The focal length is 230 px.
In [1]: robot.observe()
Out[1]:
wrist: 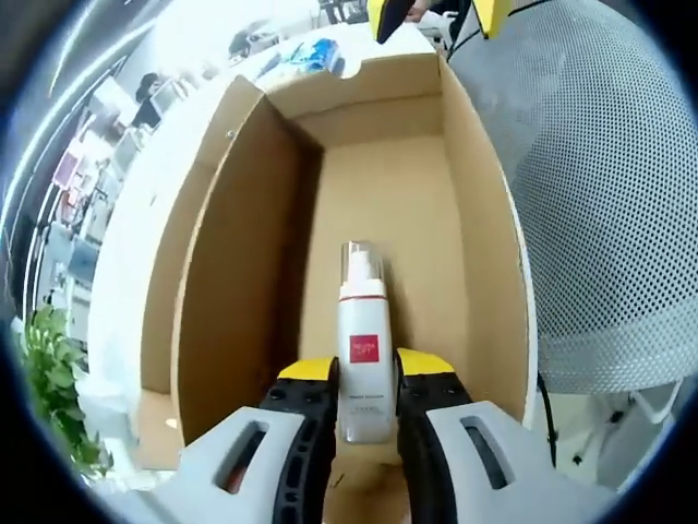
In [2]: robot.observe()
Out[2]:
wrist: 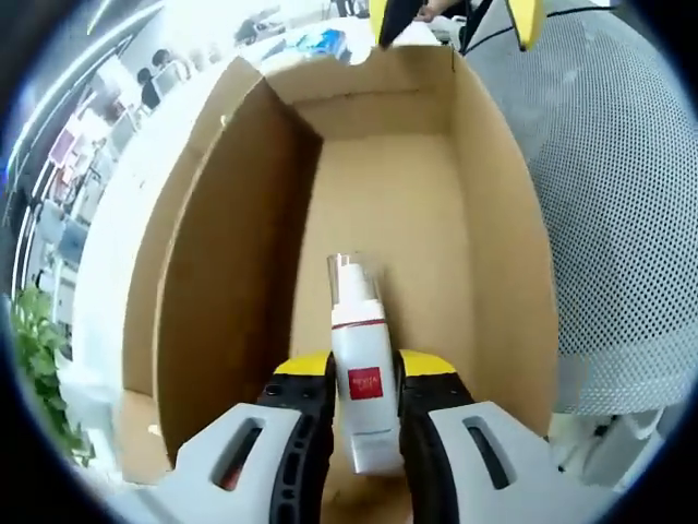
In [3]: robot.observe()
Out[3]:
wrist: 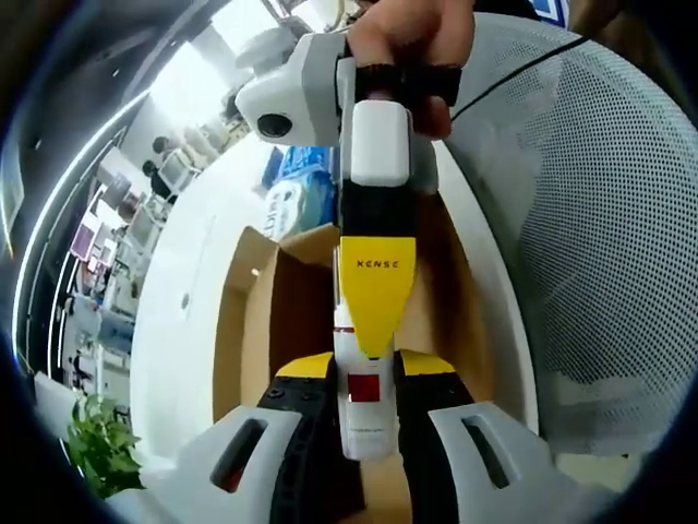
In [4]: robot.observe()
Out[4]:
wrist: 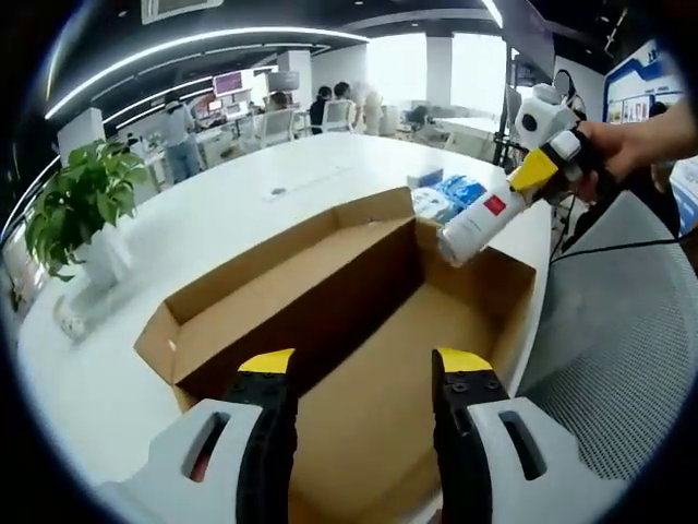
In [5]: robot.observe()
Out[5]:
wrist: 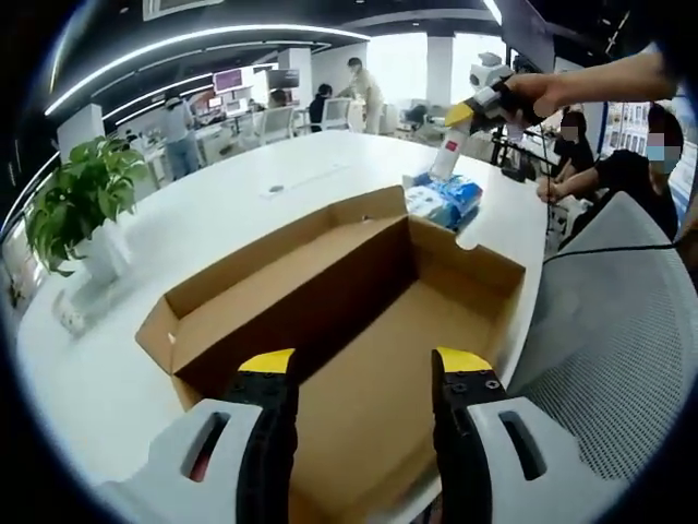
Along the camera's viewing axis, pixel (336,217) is 37 centimeters out.
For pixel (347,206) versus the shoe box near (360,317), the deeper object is pixel (347,206).
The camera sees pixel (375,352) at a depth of 23 centimeters.
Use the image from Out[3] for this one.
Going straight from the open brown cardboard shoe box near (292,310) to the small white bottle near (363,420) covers 13 centimeters.
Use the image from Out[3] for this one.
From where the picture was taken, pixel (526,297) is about 17 centimeters away.
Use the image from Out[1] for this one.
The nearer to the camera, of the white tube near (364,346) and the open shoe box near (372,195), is the white tube.
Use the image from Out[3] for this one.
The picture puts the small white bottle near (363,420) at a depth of 9 centimeters.
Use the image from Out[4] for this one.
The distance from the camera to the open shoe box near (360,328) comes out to 25 centimeters.
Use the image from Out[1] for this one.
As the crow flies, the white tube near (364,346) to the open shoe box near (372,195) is 13 centimeters.
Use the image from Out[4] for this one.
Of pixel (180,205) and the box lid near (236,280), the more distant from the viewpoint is pixel (180,205).
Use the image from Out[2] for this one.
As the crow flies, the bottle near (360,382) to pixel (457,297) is 8 centimeters.
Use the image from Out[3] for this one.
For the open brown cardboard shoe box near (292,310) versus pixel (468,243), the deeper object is pixel (468,243).
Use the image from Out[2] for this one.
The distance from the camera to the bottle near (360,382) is 10 centimeters.
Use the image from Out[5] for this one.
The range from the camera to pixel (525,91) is 21 centimeters.
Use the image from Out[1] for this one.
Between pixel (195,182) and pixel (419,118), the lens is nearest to pixel (419,118).
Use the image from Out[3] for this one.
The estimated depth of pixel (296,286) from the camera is 21 centimeters.
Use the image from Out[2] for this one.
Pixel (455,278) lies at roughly 14 centimeters from the camera.
